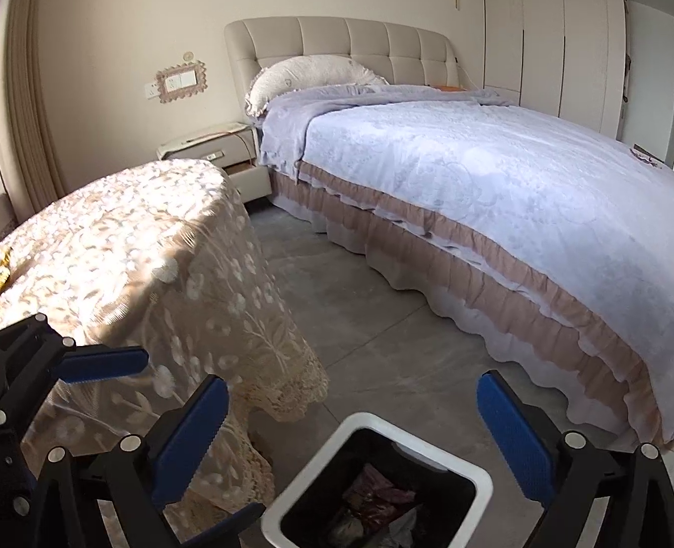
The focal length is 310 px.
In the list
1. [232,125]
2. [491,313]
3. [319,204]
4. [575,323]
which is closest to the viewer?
[575,323]

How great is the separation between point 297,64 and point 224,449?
168.3 centimetres

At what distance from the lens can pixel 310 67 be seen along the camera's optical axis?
4.507 ft

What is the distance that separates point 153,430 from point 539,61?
11.170 ft

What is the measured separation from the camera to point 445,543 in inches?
9.44

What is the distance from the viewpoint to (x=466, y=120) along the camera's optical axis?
887 millimetres

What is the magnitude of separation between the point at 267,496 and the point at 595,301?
598 mm

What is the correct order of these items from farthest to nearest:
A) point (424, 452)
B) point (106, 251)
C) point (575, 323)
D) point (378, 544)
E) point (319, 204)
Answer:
point (319, 204)
point (575, 323)
point (378, 544)
point (424, 452)
point (106, 251)

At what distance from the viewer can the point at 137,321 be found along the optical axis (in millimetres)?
177

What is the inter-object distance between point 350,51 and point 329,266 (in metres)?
1.485

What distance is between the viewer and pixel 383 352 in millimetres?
790

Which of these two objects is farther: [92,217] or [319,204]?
[319,204]

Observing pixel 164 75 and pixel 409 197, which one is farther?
pixel 164 75

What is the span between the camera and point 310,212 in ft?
4.139

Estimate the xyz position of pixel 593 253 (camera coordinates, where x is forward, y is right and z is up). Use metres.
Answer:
(0.391, 0.433, 0.044)

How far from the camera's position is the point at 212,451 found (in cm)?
22.5

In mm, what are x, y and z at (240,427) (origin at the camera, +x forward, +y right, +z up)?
(345, -125, -192)

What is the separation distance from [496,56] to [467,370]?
322.6cm

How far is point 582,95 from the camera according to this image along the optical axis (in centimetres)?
174.8

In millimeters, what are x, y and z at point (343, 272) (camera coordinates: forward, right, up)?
(1079, 21, 5)

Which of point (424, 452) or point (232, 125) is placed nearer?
point (424, 452)

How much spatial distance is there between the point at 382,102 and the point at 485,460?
1.337m

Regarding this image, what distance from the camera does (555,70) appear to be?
1.843 m
